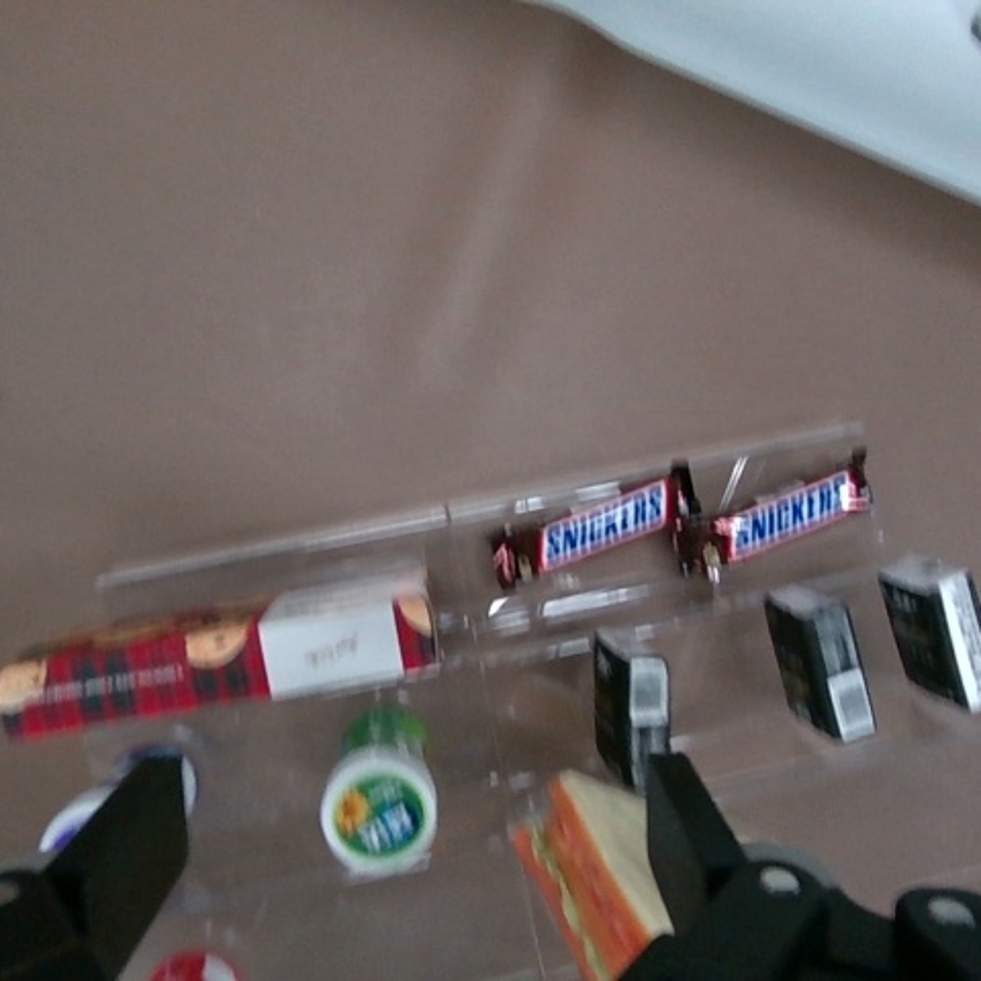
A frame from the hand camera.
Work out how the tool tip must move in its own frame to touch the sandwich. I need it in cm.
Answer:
right: 5.8 cm, down: 13.3 cm, forward: 18.1 cm
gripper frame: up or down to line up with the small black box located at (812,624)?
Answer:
down
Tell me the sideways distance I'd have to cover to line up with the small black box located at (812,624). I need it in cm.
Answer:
right: 18.7 cm
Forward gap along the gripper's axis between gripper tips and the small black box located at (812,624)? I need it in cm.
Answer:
25.5 cm
